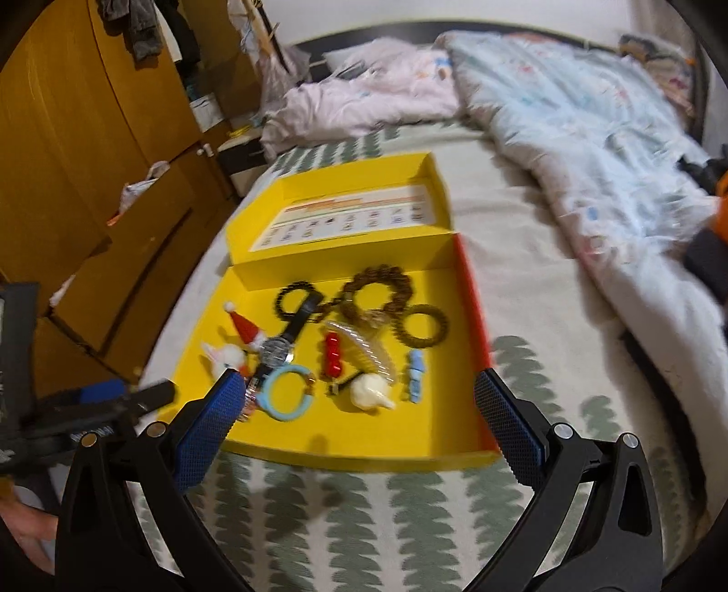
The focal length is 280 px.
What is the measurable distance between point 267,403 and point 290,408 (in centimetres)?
2.5

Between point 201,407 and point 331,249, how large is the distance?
302 mm

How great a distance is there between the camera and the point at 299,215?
0.484 meters

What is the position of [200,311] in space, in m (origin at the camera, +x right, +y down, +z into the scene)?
(-0.264, 0.031, 0.414)

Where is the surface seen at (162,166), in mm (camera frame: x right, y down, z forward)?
(-893, -569, 950)

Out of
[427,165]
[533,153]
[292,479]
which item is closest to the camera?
[292,479]

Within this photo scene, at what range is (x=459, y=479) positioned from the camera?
7.26 inches

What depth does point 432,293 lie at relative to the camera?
0.334 metres

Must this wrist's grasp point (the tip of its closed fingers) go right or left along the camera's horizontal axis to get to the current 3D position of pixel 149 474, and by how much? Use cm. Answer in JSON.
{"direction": "left", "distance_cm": 5.4}

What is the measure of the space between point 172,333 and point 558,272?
1.980 feet

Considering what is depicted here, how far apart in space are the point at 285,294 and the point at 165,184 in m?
0.975

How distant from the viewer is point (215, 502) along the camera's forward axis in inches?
8.35

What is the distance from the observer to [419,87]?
76.3cm

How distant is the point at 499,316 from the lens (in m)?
0.289

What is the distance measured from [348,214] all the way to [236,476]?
1.295ft

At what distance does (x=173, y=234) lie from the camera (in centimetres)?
100.3

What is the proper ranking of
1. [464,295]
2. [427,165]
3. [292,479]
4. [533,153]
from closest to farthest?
[292,479]
[464,295]
[533,153]
[427,165]

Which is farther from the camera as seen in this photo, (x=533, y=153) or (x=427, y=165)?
(x=427, y=165)

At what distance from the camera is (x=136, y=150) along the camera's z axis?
0.861 m

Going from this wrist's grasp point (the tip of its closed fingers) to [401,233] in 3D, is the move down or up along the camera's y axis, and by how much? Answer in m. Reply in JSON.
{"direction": "up", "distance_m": 0.111}

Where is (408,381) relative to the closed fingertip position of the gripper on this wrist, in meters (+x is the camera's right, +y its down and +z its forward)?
(0.046, 0.049, 0.128)

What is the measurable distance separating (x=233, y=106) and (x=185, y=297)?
5.303ft

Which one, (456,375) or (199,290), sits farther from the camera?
(199,290)

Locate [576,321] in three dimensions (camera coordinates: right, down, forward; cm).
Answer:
(25.4, 3.4, 25.7)

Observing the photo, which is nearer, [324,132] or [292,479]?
[292,479]

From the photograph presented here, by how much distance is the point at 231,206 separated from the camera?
1641mm

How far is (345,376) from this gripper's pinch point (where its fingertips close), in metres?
0.158
